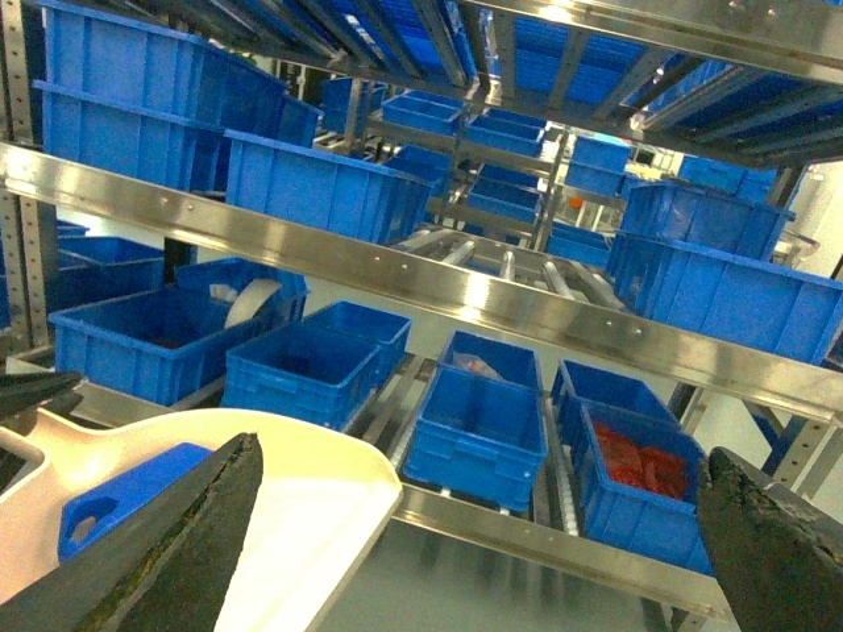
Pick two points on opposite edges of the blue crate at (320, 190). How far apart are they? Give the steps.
Real span: about 15.4 cm
Edge pixels: (312, 227), (330, 154)
Apparent span = sqrt((330 - 312)^2 + (227 - 154)^2) = 75 px
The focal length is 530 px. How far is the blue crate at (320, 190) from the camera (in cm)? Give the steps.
Depth = focal length * real span / apparent span = 530 * 15.4 / 75 = 108.8 cm
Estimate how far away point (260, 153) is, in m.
1.052
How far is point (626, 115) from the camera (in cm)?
174.4
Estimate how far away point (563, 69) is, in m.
1.252
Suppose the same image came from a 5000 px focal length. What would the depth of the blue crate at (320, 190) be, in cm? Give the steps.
Depth = focal length * real span / apparent span = 5000 * 15.4 / 75 = 1026.7 cm
